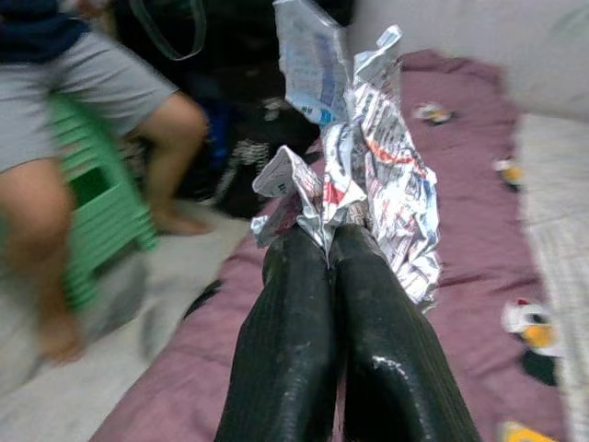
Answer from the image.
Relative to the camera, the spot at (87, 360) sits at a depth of 92.6 centimetres.
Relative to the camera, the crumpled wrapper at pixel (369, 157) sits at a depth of 12.4 centimetres.
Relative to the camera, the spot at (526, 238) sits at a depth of 70.2 centimetres.
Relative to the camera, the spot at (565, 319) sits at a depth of 55.4 centimetres.
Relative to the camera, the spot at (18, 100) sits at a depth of 75.0 centimetres.
